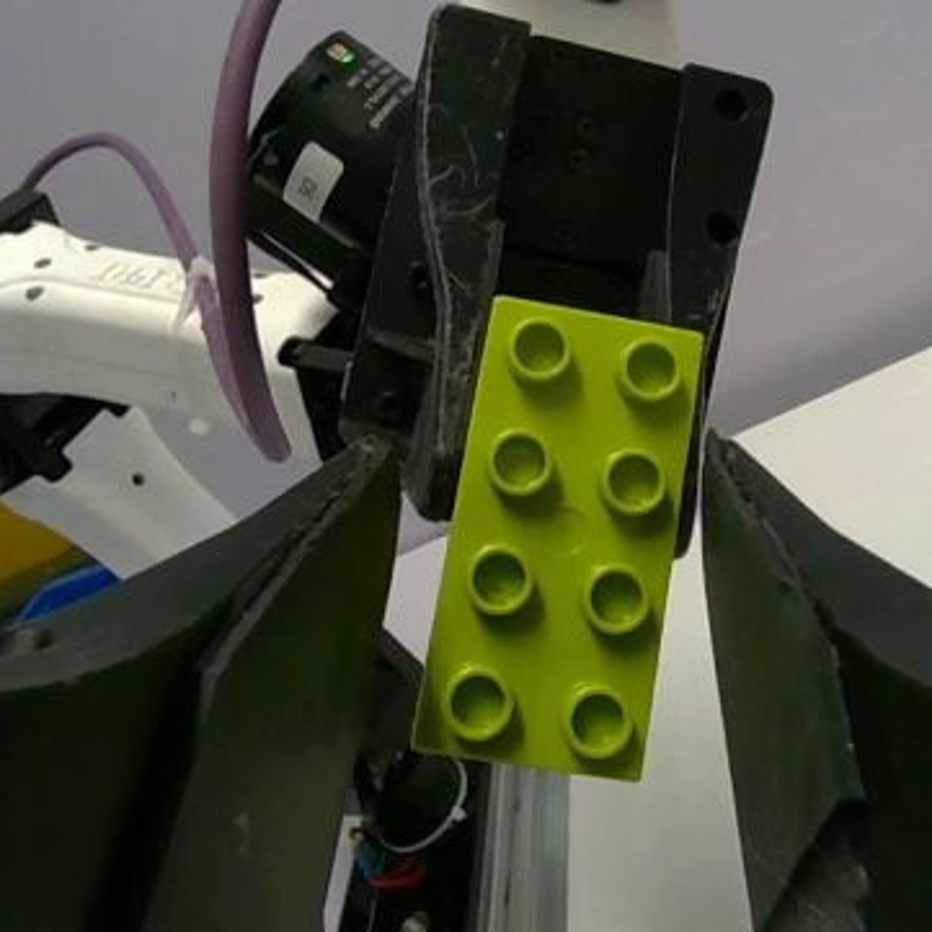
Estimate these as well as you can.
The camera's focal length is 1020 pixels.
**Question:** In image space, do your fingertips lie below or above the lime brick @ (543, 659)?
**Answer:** above

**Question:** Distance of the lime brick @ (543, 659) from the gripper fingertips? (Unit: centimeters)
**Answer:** 3

